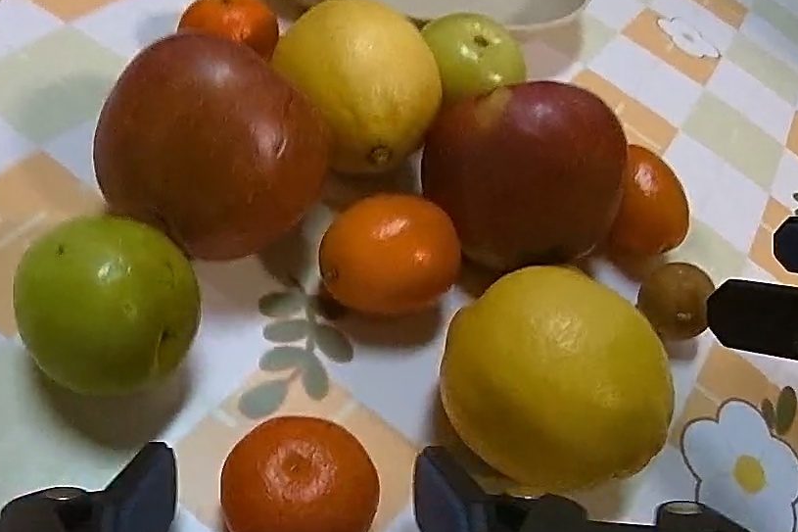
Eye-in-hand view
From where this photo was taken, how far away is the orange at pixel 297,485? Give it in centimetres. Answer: 15.0 cm, roughly.
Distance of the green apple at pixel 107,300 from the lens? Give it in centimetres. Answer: Approximately 16.4 cm.
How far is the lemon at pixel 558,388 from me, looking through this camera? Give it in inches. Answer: Close to 6.3 in.
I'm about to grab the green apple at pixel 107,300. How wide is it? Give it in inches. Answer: 1.8 in
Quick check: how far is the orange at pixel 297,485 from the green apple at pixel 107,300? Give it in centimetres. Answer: The distance is about 5.9 cm.
